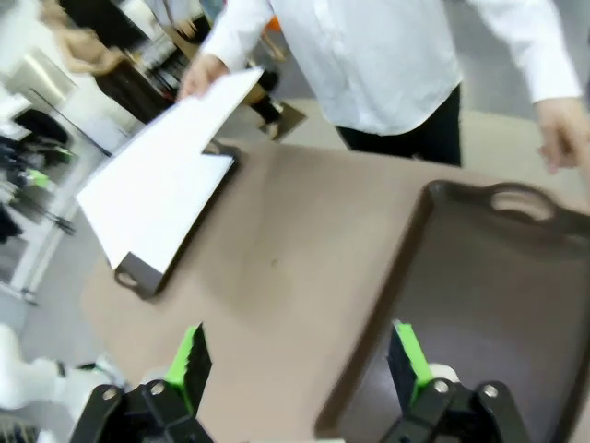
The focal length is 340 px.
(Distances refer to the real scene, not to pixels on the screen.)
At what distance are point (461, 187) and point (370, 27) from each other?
282 millimetres

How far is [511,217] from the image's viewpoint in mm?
373

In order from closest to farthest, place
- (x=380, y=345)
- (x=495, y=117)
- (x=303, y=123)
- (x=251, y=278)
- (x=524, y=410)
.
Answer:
(x=524, y=410)
(x=380, y=345)
(x=251, y=278)
(x=495, y=117)
(x=303, y=123)

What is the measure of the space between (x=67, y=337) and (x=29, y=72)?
2.595 metres

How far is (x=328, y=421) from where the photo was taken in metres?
0.395

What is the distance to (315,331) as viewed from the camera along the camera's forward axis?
48.1 centimetres

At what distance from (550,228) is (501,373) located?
186 millimetres

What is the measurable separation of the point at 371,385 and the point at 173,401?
36.6cm

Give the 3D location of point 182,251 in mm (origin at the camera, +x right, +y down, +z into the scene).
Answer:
(-258, 47, 785)

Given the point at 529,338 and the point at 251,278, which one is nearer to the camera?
the point at 529,338

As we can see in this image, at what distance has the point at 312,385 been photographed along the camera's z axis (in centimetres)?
44.2

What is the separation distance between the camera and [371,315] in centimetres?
41.5

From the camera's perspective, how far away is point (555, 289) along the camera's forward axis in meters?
0.298

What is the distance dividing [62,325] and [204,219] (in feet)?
8.215

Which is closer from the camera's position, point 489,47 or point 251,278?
point 251,278

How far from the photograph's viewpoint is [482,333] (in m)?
0.335

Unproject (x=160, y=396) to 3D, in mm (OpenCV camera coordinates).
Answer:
(-38, 49, 86)

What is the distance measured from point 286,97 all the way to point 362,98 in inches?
73.80

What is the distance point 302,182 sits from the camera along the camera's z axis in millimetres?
646

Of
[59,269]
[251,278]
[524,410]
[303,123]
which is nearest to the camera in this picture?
[524,410]

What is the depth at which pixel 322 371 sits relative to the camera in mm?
443

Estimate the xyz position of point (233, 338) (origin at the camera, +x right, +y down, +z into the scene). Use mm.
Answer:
(-100, 189, 573)
